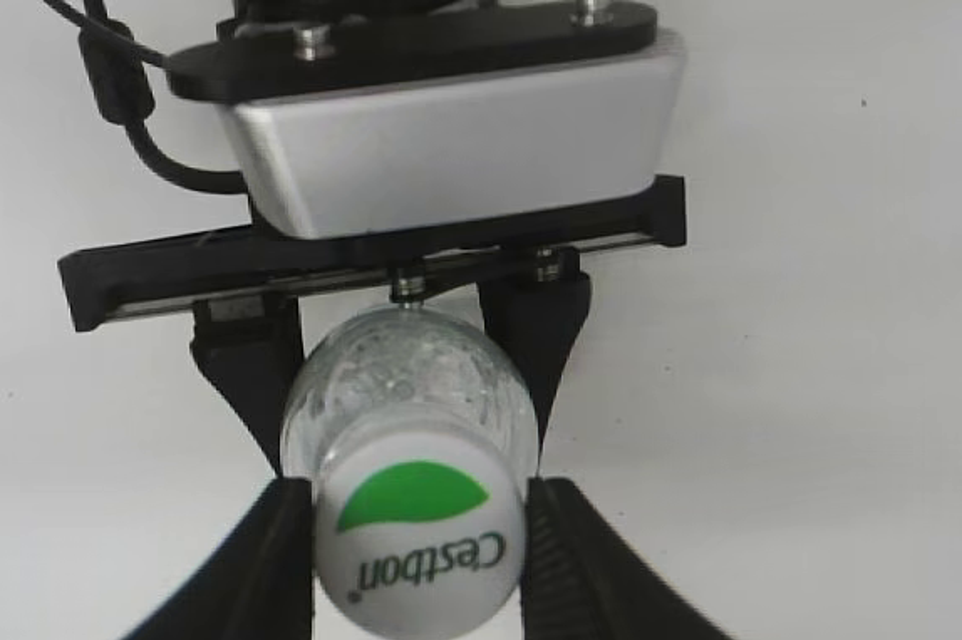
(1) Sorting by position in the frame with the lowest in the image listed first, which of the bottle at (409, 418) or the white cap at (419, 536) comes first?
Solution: the white cap
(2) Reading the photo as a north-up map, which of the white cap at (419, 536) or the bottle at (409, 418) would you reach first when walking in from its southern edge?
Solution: the white cap
